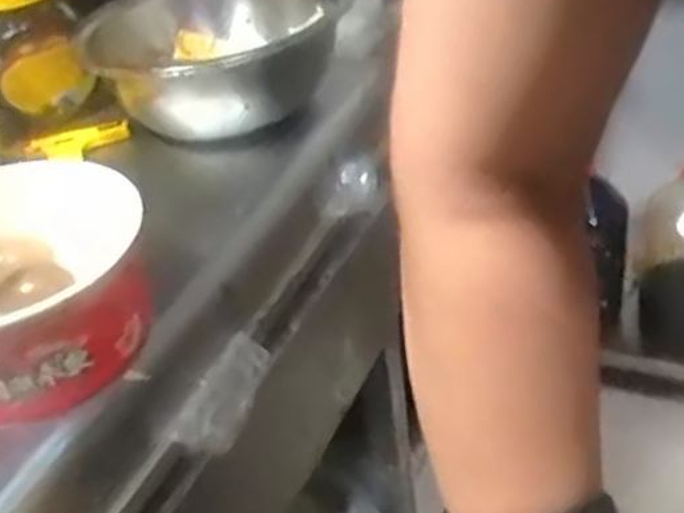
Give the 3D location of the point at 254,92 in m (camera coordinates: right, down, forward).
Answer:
(-0.063, -0.116, 0.662)

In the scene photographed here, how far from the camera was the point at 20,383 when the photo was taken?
1.523 ft

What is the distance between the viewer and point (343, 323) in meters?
0.738

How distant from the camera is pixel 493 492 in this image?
0.346 meters

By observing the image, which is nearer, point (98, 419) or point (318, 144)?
point (98, 419)

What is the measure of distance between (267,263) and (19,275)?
0.551ft

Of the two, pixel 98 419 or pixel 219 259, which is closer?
pixel 98 419

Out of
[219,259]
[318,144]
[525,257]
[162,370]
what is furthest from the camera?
[318,144]

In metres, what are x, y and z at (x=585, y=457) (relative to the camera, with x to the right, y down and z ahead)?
(0.092, 0.077, 0.349)

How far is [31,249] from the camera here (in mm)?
566

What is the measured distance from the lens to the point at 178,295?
56.7cm

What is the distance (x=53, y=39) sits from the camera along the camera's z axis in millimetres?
748

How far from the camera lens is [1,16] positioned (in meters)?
0.718

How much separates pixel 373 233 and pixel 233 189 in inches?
7.79

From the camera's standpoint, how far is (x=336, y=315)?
0.729 m

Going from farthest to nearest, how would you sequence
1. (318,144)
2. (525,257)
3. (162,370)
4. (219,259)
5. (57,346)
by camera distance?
(318,144) > (219,259) > (162,370) > (57,346) > (525,257)

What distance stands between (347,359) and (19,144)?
310mm

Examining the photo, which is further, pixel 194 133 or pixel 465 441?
pixel 194 133

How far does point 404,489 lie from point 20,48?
66.7cm

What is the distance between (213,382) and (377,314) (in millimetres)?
271

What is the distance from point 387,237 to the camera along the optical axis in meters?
0.808

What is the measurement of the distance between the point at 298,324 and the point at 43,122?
0.903 ft

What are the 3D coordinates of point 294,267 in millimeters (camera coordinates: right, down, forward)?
(-34, 8, 652)
